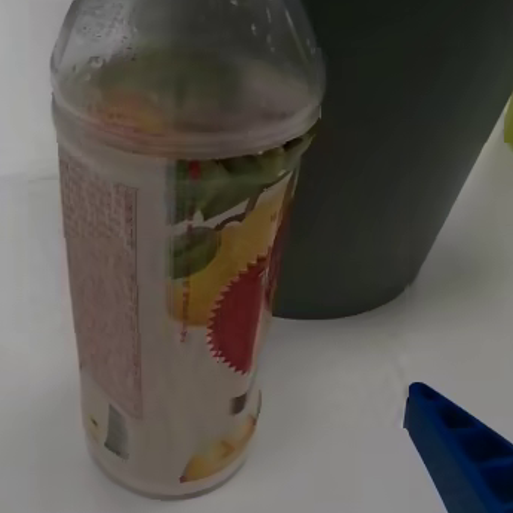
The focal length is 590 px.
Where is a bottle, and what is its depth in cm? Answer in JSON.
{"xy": [188, 91], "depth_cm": 12.3}
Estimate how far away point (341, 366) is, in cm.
26.4
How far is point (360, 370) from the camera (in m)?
0.26
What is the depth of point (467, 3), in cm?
18.2
